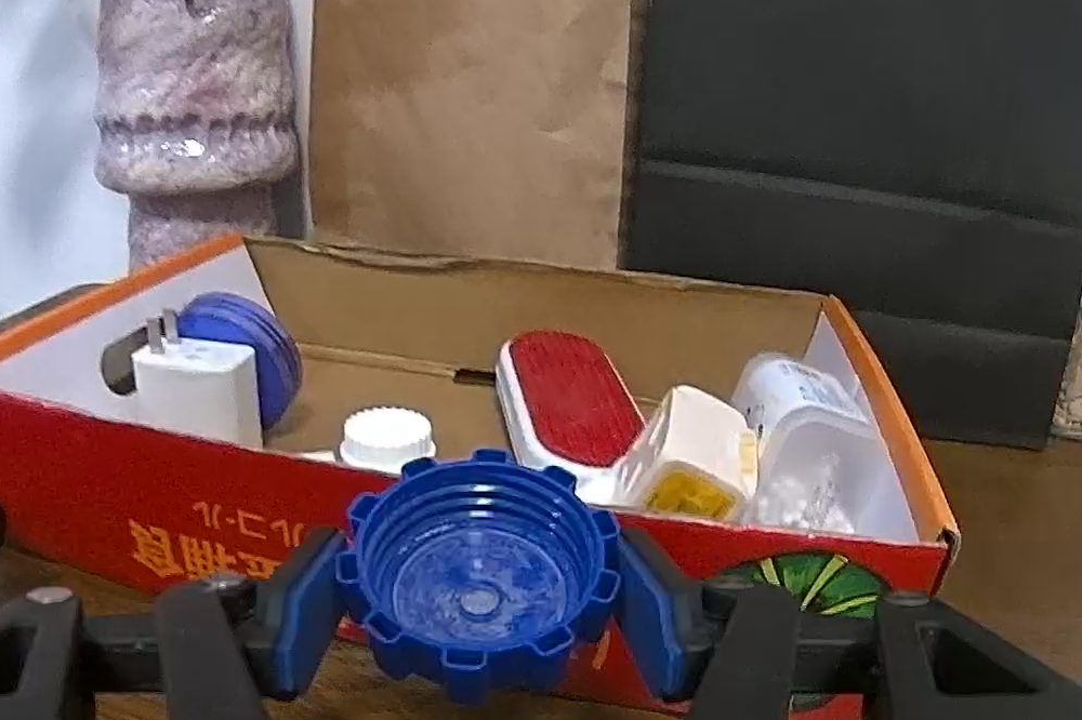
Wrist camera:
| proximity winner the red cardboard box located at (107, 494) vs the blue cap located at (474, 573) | The blue cap. |
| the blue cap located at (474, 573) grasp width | 2 inches. |
